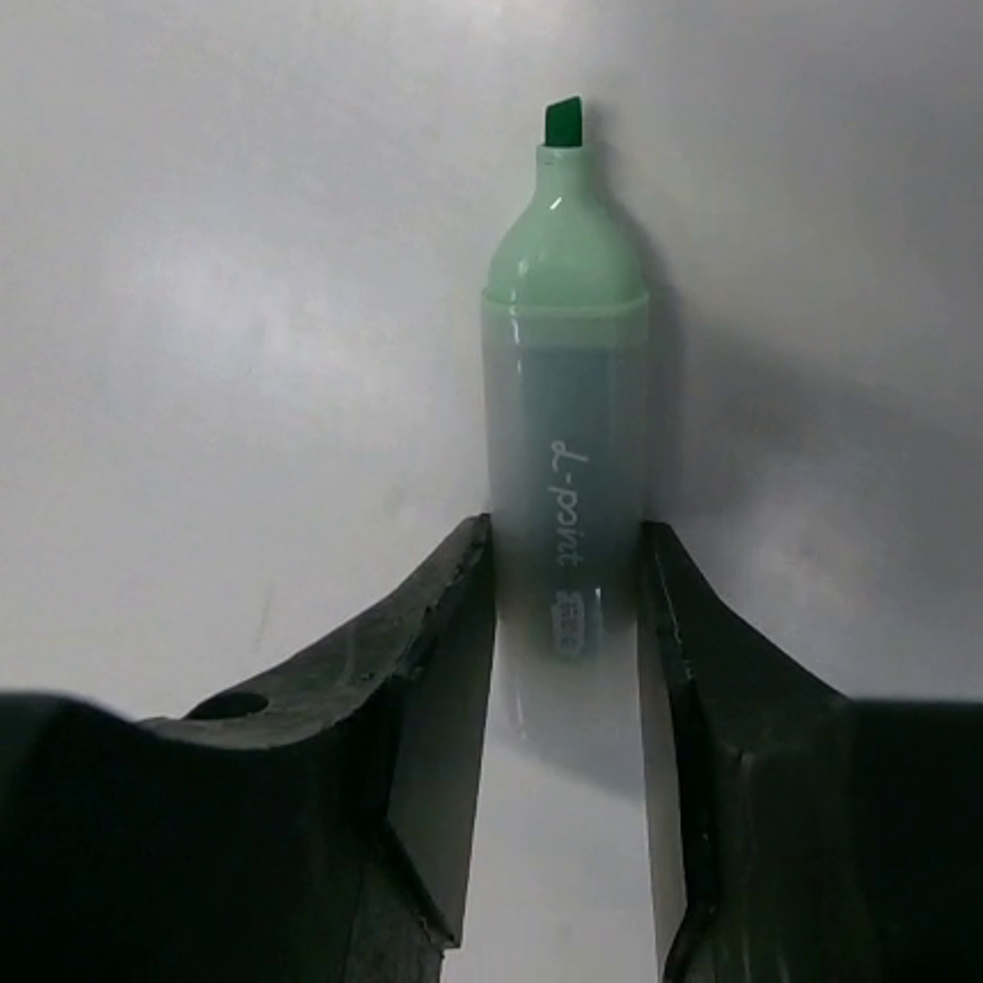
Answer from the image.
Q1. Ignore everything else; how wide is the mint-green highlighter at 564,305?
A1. Around 0.023 m.

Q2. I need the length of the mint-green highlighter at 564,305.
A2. Around 0.083 m.

